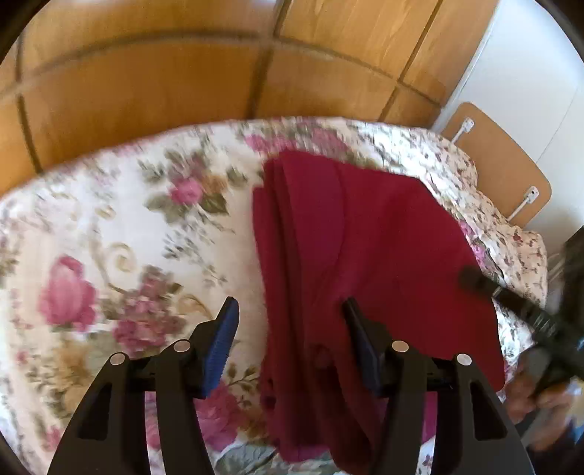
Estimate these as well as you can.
**Question:** Quick one: depth of the surface at [265, 199], in inches?
**Answer:** 7.8

**Question:** How much further from the lens than the surface at [193, 171] is the surface at [329, 70], in inches?
**Answer:** 4.9

**Question:** Identify the one closer to the camera: the surface at [271, 301] or the surface at [341, 54].
**Answer:** surface at [271, 301]

**Question:** I need to know: is the surface at [243, 190] nearer the camera than the surface at [370, 254] is?
**Answer:** no

